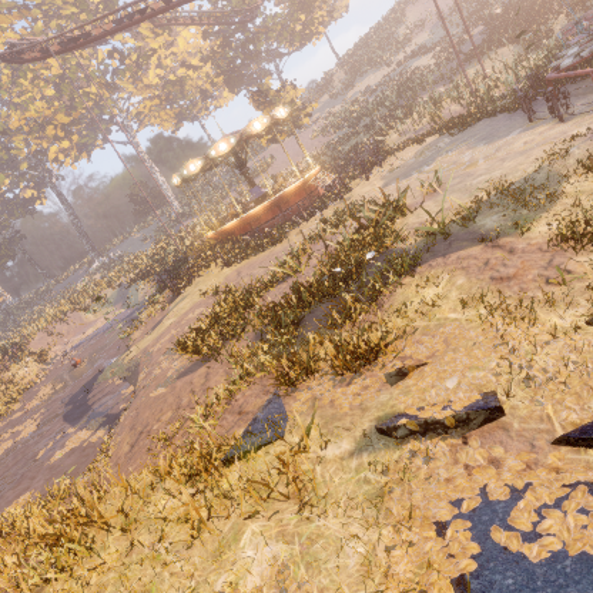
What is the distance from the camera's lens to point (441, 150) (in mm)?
18498

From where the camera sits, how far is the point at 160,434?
7.50 metres

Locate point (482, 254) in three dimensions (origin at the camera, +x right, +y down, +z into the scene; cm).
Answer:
(292, -65, 757)

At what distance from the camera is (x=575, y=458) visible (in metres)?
3.81

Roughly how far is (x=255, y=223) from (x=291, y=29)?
123ft

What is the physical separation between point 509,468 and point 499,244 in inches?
180

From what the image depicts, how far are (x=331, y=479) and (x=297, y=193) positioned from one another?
2152cm

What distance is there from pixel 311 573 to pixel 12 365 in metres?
30.1

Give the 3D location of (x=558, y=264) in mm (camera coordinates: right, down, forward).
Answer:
(3410, -408, 6342)

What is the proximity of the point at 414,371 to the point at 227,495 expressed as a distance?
99.8 inches

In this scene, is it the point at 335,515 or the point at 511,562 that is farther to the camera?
the point at 335,515

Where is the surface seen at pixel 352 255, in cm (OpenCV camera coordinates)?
(122, -89, 1039)

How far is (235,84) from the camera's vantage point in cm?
5507

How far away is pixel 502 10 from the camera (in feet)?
133

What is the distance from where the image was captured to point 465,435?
4430 millimetres

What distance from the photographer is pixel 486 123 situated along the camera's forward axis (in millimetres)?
18539

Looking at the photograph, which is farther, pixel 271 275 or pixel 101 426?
pixel 271 275

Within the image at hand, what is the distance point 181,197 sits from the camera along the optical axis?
71.6 meters

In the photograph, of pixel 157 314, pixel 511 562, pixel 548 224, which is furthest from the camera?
pixel 157 314

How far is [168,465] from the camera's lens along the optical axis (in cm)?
582

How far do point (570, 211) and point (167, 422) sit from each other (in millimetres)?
7445

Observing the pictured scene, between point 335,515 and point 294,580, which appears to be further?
point 335,515

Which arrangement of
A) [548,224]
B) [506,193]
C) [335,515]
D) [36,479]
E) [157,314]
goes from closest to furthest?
[335,515], [548,224], [506,193], [36,479], [157,314]
